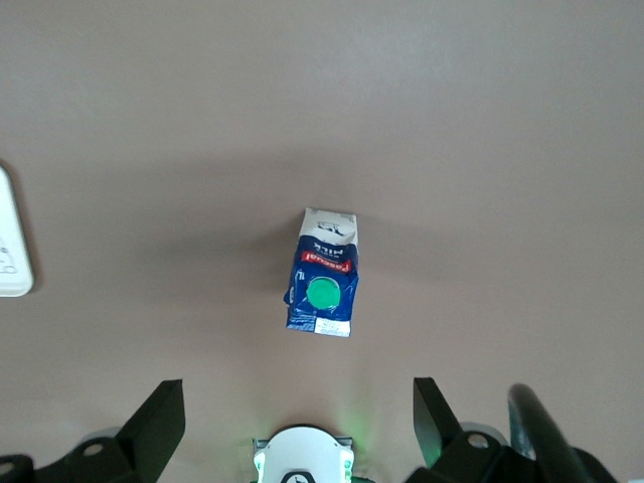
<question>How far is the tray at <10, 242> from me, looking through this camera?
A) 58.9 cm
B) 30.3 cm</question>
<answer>A</answer>
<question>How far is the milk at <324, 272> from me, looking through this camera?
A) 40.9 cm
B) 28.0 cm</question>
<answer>A</answer>
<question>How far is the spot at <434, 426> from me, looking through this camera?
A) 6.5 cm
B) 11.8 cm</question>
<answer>B</answer>
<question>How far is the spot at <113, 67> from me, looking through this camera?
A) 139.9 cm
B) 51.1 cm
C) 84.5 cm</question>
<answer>B</answer>
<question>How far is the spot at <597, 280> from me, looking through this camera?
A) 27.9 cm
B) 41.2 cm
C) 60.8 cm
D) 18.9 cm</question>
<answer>C</answer>
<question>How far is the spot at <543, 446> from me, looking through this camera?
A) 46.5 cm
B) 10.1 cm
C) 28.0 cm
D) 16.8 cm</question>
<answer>B</answer>
